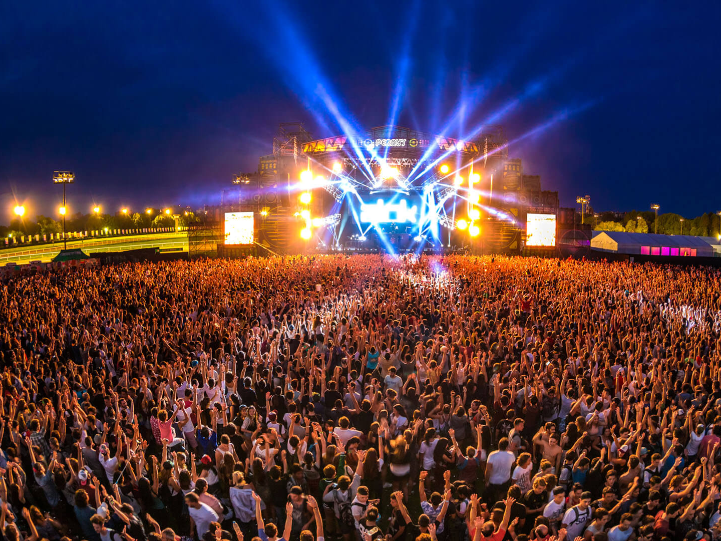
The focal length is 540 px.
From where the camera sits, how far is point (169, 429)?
19.7ft

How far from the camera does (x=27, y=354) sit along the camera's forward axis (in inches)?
372

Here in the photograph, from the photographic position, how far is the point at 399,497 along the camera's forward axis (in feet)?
13.8

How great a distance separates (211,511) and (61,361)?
18.6ft

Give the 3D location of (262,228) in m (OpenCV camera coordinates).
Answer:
(-6.56, -2.84, 37.40)

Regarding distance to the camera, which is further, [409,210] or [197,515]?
[409,210]

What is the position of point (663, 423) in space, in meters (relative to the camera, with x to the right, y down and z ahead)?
(3.43, 1.73, 5.94)

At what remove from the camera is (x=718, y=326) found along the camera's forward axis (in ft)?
37.9

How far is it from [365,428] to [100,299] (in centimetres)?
1037

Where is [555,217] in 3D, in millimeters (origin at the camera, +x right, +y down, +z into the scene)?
(15144, -4105, 41213)

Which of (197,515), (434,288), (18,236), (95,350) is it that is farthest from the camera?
(18,236)

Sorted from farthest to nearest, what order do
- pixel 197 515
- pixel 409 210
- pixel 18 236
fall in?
pixel 18 236
pixel 409 210
pixel 197 515

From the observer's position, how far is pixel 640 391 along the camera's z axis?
266 inches

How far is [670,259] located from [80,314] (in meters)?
26.2

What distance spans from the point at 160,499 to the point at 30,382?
10.4 feet

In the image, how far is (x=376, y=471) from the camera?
522 centimetres

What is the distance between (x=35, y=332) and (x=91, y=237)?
55215mm

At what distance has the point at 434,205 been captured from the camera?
36.8m

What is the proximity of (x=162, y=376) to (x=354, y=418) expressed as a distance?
3.08m

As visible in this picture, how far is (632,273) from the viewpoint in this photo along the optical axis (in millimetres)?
19775

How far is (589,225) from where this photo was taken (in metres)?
49.0

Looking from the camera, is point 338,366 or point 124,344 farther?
point 124,344

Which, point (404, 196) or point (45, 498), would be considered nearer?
point (45, 498)
